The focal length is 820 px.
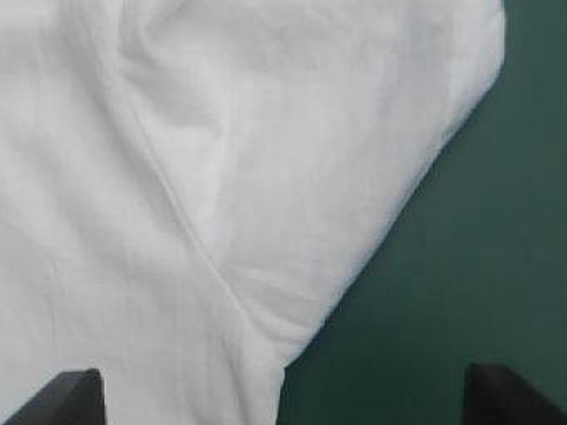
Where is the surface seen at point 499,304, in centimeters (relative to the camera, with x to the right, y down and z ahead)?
(7.3, 3.1, 27.9)

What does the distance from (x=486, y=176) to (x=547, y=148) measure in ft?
0.074

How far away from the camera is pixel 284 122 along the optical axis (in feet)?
0.950

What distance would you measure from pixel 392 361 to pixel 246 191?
0.252ft

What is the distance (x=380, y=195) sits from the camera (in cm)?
27.4

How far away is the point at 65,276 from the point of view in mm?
283

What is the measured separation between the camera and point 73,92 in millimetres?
294

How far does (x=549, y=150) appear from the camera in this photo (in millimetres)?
283

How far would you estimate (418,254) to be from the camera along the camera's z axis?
0.929 ft

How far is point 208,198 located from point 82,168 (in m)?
0.046

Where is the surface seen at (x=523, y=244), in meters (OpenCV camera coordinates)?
(0.081, 0.011, 0.281)

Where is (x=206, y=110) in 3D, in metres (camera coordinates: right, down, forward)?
(-0.028, -0.036, 0.292)

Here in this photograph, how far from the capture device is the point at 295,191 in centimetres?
28.7

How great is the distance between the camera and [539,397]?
0.352ft

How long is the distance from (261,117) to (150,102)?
0.040m

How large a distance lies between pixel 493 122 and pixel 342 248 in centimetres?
6.9

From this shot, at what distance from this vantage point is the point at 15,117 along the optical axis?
0.969 feet

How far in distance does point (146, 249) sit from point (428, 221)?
0.098 metres
